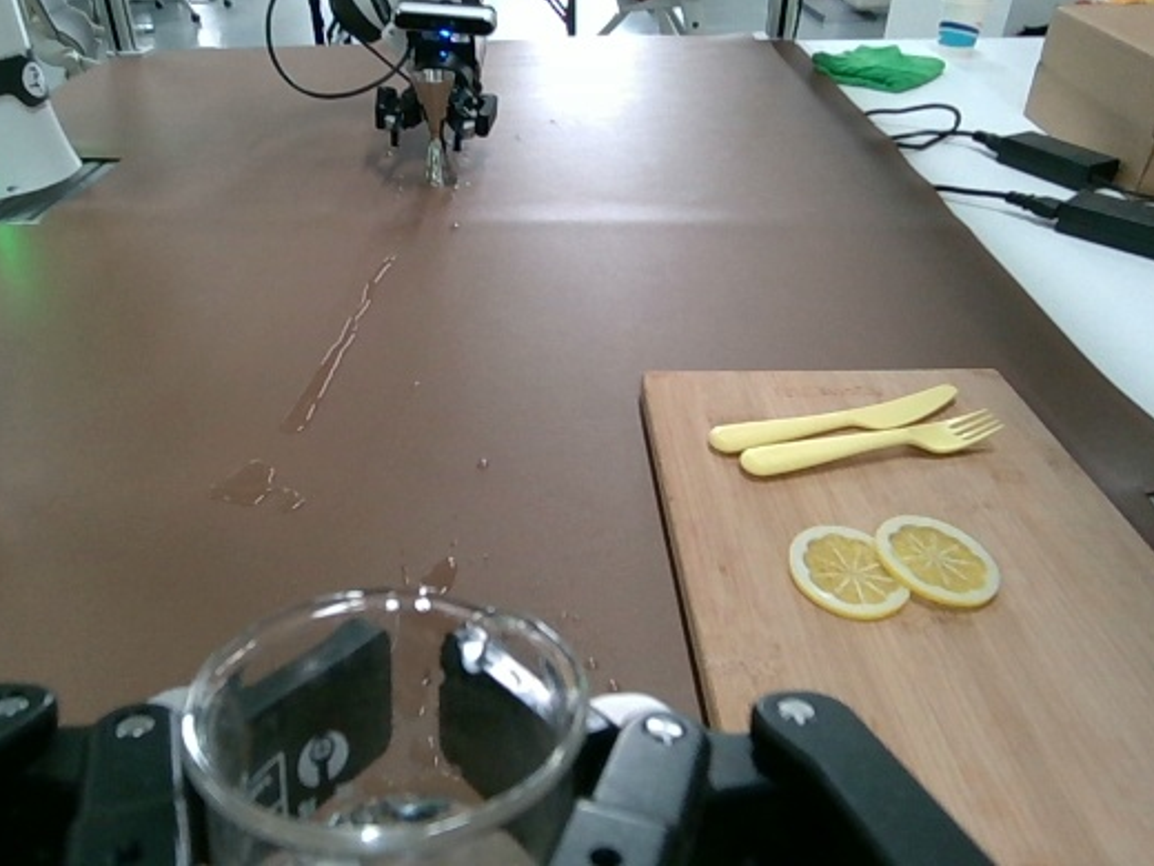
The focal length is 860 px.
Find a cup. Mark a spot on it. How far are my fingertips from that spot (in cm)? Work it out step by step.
Where the fingertips would meet: pixel (424, 649), depth: about 16.4 cm
Cup: pixel (382, 722), depth: about 13.1 cm
Ahead = object depth - fingertip depth = 13.1 - 16.4 = -3.3 cm
Right of the fingertips: about -0.4 cm
Down from the fingertips: about -0.1 cm
Total distance = sqrt(ahead^2 + right^2 + down^2) = sqrt((-3.3)^2 + (-0.4)^2 + (-0.1)^2) = 3.3 cm
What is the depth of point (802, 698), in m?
0.106
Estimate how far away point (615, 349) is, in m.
0.646
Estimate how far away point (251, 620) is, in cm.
44.0
